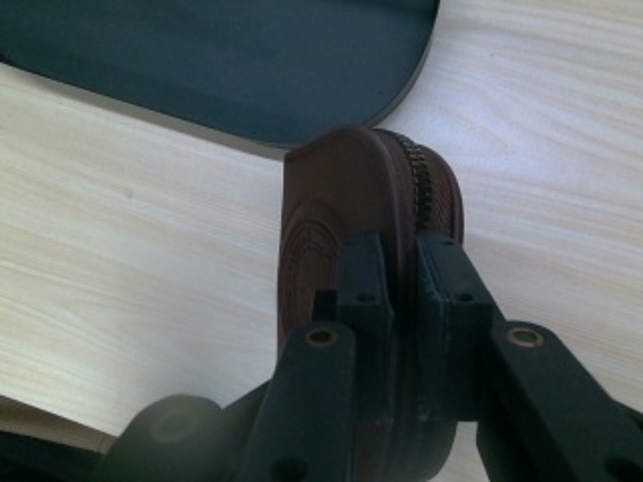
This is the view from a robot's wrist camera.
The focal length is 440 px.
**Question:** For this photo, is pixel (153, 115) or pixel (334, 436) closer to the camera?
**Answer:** Pixel (334, 436).

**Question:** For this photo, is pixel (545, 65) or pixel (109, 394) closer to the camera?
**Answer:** Pixel (545, 65).

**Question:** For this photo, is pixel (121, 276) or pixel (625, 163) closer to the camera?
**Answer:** Pixel (625, 163).

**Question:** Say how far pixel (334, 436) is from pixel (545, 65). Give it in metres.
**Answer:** Around 0.243 metres.

